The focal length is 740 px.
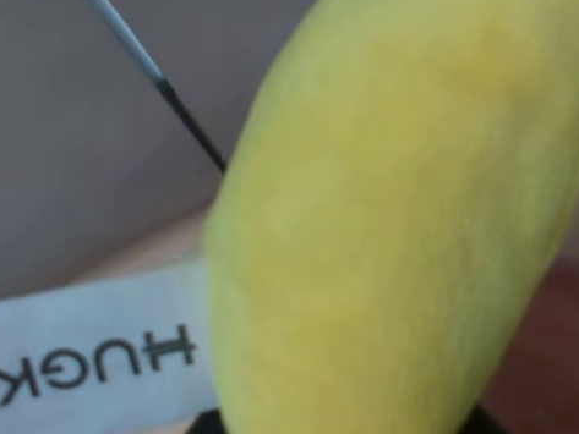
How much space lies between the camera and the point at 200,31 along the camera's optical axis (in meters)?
0.227

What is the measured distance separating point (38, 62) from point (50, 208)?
2.61 inches

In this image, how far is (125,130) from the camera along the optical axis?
24.7 centimetres

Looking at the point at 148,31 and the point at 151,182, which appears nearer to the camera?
the point at 148,31

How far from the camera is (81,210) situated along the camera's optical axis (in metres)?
0.269

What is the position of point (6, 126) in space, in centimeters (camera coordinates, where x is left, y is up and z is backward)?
(8.5, 2.7, -22.7)

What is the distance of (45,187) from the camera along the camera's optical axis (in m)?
0.254

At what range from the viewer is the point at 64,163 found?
0.248 m

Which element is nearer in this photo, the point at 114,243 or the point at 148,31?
the point at 148,31

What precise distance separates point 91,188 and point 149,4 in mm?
77

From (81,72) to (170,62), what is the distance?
28mm

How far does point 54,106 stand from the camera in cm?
22.7

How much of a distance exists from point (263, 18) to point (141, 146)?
6.1 cm

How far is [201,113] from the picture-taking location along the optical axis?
0.255 metres

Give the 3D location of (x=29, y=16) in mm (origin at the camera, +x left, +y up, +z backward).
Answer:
(69, 53, -199)

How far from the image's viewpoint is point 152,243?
265 mm

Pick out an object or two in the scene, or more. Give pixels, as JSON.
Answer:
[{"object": "white sewn-in tag", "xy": [43, 377]}]
